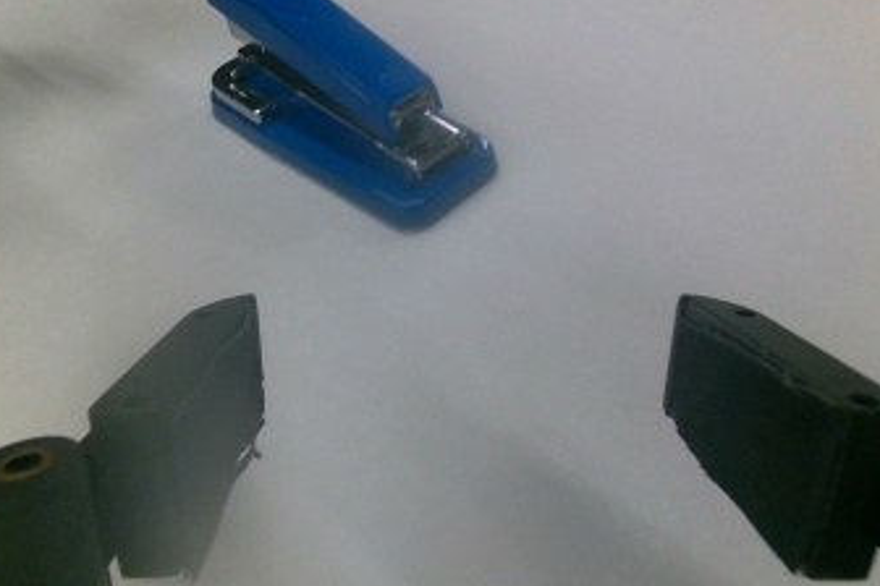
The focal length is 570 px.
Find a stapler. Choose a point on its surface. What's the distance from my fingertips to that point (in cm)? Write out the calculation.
Where the fingertips would meet: pixel (457, 336), depth ≈ 11.2 cm
Stapler: pixel (323, 95), depth ≈ 21.2 cm
Forward = object depth - fingertip depth = 21.2 - 11.2 = 10.0 cm
Right of the fingertips ≈ -4.2 cm
Down from the fingertips ≈ -8.3 cm
Distance = √(forward² + right² + down²) = √(10.0² + (-4.2)² + (-8.3)²) = 13.7 cm
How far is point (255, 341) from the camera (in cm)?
9.1
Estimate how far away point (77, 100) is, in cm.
27.6
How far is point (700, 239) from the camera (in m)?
0.181
